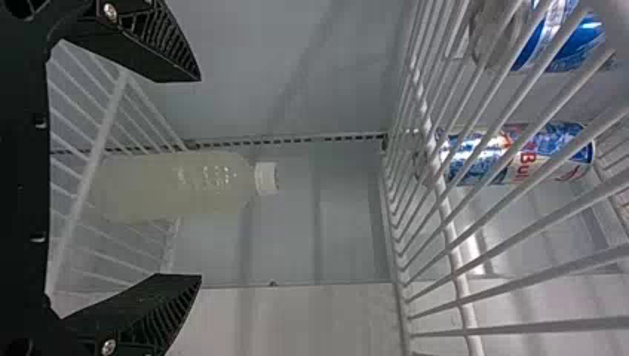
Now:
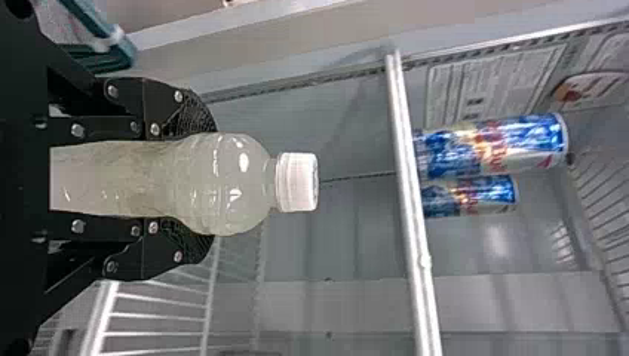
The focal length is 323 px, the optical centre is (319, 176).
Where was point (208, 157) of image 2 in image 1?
moved
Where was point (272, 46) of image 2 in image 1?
out of view
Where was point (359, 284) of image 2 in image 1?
[322, 291]
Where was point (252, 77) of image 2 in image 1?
out of view
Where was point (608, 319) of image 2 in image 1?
out of view
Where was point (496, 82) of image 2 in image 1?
out of view
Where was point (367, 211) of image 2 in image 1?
[333, 188]
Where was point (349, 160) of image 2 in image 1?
[317, 107]
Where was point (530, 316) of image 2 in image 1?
[561, 336]
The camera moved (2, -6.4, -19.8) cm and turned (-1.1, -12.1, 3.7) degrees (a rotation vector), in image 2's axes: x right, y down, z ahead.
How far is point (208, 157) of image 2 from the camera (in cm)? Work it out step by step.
Match in image 1: it moved, so can't triangulate
Depth ≈ 14.7 cm
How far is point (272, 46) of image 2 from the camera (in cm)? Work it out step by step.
Match in image 1: out of view, so can't triangulate
Depth ≈ 34.9 cm
